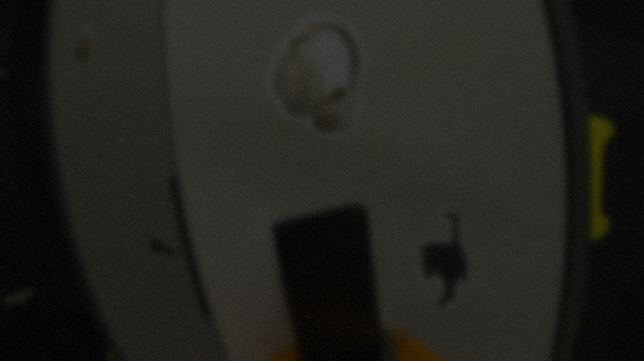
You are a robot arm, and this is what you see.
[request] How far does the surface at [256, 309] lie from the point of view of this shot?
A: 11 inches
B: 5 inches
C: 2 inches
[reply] B
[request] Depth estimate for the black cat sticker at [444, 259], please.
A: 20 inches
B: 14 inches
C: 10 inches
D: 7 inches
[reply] D
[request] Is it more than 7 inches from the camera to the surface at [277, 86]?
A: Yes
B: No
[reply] B
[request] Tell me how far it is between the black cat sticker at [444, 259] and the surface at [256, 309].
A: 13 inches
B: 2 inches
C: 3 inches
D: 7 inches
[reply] C
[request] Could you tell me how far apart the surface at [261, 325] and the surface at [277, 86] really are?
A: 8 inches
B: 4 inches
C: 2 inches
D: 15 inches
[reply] B
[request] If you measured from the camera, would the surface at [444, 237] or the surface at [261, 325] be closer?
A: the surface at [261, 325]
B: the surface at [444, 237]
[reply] A
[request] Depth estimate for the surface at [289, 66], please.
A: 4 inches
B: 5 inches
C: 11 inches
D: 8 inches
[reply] B
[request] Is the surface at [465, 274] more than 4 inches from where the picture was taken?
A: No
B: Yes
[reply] B
